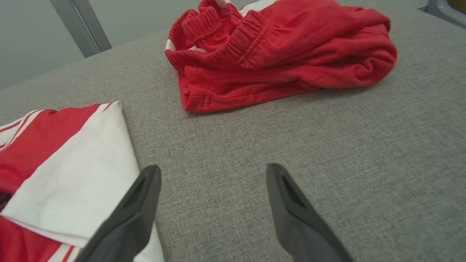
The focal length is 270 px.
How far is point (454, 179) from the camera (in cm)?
13.6
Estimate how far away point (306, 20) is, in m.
0.167
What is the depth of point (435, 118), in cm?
16.1
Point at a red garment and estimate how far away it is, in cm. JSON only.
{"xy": [257, 55], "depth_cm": 17.1}
